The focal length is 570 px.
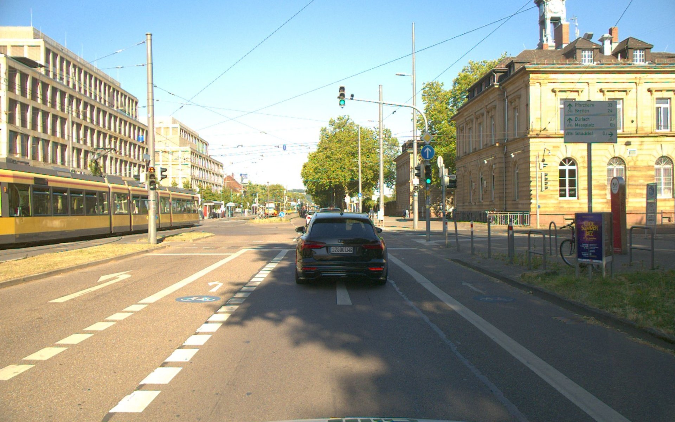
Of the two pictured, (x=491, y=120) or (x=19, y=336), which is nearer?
(x=19, y=336)

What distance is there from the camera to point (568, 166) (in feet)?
128

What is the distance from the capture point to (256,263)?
51.4 ft

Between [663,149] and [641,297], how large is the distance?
35791 mm

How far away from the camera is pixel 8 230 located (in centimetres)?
2185

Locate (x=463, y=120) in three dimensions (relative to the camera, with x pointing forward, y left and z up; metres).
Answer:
(54.05, -11.51, 7.95)

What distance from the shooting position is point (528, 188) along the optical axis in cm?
3916

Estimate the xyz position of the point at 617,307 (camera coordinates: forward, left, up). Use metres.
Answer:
(8.04, -3.88, -1.35)

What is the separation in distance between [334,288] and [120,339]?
196 inches

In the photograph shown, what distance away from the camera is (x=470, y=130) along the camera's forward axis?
5304cm

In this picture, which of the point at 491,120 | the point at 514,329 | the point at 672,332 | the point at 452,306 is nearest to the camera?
the point at 672,332

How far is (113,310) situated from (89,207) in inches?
914

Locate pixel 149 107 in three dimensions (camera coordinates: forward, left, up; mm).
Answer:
(24413, 8328, 4120)

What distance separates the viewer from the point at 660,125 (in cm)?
3588

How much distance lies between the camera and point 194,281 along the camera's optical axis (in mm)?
11912

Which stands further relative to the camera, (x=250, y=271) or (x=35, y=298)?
(x=250, y=271)

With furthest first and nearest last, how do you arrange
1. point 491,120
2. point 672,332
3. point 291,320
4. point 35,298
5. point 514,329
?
point 491,120 → point 35,298 → point 291,320 → point 514,329 → point 672,332

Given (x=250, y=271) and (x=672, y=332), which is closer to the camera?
(x=672, y=332)

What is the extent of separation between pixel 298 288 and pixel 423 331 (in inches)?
164

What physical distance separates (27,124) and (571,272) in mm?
77176

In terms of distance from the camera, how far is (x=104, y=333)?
6.94 m

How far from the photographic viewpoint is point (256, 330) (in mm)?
7167

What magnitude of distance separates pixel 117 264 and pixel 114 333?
360 inches
